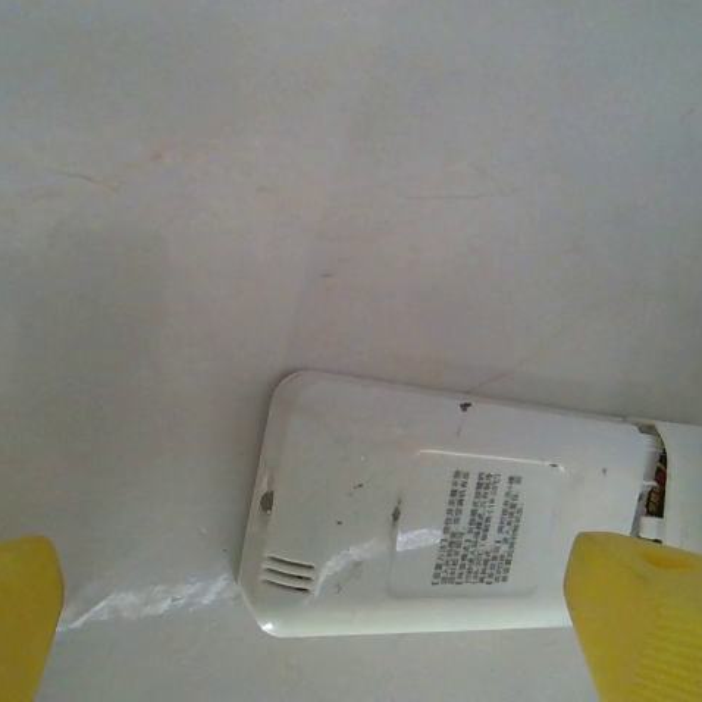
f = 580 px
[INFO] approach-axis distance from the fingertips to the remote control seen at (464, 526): 1.0 inches
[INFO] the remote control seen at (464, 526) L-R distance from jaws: Right 1.3 inches
